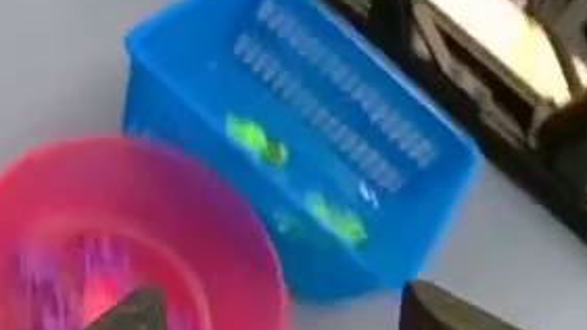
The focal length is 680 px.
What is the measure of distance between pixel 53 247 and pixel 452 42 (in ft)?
1.043

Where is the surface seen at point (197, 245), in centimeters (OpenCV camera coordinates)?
(-4.1, 3.4, 28.4)

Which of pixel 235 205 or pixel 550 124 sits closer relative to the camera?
pixel 235 205

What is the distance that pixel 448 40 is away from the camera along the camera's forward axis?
0.480 meters

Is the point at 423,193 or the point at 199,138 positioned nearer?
the point at 199,138

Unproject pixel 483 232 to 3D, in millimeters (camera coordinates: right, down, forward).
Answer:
(110, 41, 412)

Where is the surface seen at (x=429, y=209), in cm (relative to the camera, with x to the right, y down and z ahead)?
(6.3, 2.2, 33.2)

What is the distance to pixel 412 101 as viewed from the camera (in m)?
0.349

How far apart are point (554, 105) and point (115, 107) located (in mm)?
306

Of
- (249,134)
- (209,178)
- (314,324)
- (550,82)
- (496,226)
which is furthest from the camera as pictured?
(550,82)

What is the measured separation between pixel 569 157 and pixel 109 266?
11.79 inches

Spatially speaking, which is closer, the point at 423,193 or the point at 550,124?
the point at 423,193

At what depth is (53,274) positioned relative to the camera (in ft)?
0.835

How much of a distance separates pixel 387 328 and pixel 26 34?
0.227 metres

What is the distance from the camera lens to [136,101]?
0.940 ft

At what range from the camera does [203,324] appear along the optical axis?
27.4 cm

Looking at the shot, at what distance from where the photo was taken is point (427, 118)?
1.145 feet

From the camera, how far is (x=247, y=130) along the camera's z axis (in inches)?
13.49

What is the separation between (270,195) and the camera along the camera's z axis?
273 millimetres

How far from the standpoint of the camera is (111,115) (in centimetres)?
32.1

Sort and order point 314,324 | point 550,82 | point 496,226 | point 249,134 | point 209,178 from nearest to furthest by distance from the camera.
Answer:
point 209,178
point 314,324
point 249,134
point 496,226
point 550,82

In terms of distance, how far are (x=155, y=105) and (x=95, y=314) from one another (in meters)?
0.089
